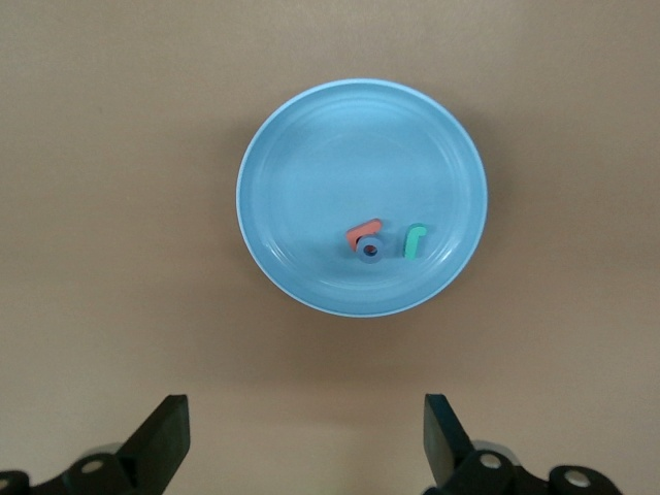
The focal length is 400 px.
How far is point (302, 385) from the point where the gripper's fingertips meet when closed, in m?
0.272

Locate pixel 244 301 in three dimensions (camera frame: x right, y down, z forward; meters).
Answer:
(-0.085, 0.048, 0.385)

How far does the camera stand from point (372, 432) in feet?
1.463

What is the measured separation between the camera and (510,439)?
438 mm

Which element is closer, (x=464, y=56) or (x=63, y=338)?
(x=464, y=56)

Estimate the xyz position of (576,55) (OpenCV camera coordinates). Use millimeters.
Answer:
(174, -140, 282)

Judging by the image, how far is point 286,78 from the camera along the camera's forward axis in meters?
0.301

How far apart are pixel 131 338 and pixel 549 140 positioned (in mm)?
429

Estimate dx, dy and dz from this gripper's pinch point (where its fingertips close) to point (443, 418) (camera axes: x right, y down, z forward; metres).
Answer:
(0.046, -0.008, -0.035)

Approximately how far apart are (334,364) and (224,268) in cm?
14.8

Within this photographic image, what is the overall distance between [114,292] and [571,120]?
0.428 m

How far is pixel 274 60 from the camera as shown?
296mm

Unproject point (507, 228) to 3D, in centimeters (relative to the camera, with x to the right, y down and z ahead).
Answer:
(14.8, -2.0, 33.9)

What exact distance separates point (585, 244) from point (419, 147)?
0.559ft

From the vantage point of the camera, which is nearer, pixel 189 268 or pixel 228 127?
pixel 228 127

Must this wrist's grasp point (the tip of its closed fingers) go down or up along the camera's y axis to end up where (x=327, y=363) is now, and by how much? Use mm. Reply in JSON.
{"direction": "down", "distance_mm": 52}

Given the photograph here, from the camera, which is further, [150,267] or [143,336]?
[143,336]

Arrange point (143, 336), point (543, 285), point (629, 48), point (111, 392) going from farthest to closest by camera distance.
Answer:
point (111, 392) > point (143, 336) > point (543, 285) > point (629, 48)

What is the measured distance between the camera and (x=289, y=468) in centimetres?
47.9

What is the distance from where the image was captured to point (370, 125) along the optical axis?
304 mm

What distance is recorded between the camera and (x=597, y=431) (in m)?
0.425

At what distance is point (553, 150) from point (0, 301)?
0.535m

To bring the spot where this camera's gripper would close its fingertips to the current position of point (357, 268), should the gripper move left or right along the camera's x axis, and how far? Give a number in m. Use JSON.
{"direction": "right", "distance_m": 0.032}

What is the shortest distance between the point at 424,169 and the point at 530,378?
248 millimetres

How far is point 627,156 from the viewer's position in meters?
0.308

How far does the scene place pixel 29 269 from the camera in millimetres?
385

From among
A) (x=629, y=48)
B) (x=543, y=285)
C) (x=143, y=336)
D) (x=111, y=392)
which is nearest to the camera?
(x=629, y=48)
